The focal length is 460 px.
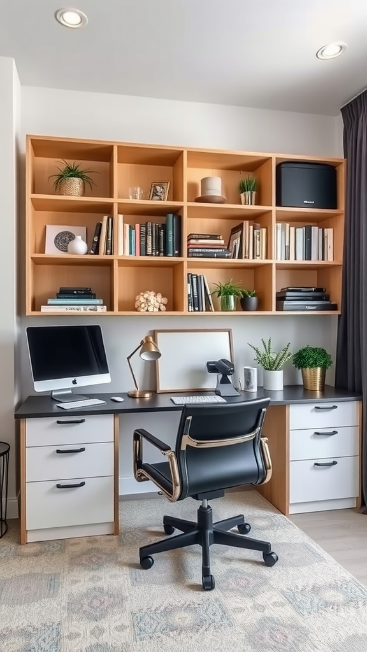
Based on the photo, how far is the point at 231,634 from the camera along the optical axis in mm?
1775

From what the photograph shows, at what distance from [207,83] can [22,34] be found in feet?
3.69

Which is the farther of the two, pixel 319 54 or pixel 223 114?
pixel 223 114

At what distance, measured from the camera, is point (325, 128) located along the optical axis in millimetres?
3455

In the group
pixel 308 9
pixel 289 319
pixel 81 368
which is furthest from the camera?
pixel 289 319

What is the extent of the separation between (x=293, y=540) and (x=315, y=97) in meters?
2.81

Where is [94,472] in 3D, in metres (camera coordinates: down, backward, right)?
(0.81, -2.54, -0.49)

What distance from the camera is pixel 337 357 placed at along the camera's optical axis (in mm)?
3303

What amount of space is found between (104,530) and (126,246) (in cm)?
167

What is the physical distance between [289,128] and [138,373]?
2088mm

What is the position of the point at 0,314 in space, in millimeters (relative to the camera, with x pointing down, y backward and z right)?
(-65, -2705, -1069)

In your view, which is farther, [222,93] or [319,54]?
[222,93]

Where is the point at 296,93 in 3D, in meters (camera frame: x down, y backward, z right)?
(-1.55, -3.09, 0.75)

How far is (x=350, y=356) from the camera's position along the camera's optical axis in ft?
10.2

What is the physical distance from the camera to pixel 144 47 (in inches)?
100

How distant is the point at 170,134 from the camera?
3193 millimetres

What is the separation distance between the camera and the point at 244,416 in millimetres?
2111

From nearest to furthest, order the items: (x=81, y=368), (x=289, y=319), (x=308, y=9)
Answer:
(x=308, y=9)
(x=81, y=368)
(x=289, y=319)

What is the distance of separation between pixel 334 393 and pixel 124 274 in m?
1.58

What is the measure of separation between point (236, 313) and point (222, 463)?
3.80 feet

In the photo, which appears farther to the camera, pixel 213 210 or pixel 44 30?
pixel 213 210

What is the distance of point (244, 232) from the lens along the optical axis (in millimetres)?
3074

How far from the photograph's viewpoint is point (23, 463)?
2471 millimetres
